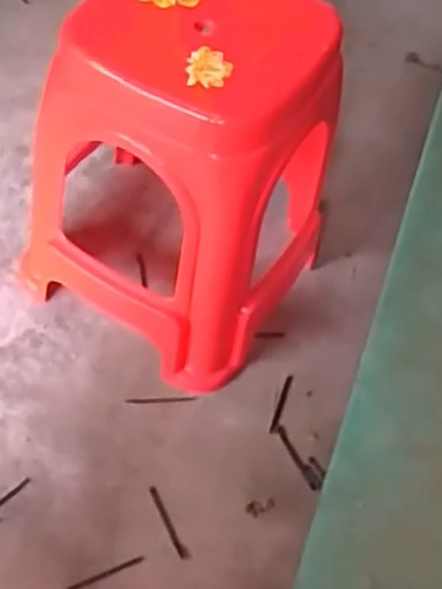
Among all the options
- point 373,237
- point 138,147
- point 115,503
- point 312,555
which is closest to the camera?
point 312,555

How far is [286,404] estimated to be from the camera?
1.200 metres

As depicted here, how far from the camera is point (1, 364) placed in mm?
1181

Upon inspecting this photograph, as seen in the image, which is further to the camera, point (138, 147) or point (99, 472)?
point (99, 472)

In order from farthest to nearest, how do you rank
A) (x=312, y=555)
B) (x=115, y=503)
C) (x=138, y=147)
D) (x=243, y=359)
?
(x=243, y=359), (x=115, y=503), (x=138, y=147), (x=312, y=555)

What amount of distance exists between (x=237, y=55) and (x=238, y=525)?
60.8 cm

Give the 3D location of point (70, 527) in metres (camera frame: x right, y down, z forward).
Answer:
(-0.200, 0.309, 1.060)

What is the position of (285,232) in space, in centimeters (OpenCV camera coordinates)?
(9.9, -9.6, 124.6)

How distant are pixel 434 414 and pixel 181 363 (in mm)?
654

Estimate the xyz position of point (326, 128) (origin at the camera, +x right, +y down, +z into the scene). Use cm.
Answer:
(14.3, -22.7, 109.6)

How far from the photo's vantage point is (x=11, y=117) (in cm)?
145.1

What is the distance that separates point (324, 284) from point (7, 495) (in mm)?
586

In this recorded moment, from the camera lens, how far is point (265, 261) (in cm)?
127.0

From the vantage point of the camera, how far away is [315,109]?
944 mm

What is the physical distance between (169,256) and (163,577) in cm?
49.1

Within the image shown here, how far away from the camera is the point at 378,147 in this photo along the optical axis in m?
1.491

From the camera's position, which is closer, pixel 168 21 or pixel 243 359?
pixel 168 21

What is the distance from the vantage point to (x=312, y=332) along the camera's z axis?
1.271m

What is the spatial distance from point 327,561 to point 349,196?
3.367 feet

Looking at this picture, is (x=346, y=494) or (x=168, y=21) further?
(x=168, y=21)

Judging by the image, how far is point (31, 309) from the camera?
1239mm

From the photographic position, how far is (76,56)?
2.939 feet

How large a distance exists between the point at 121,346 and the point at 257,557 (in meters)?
0.363
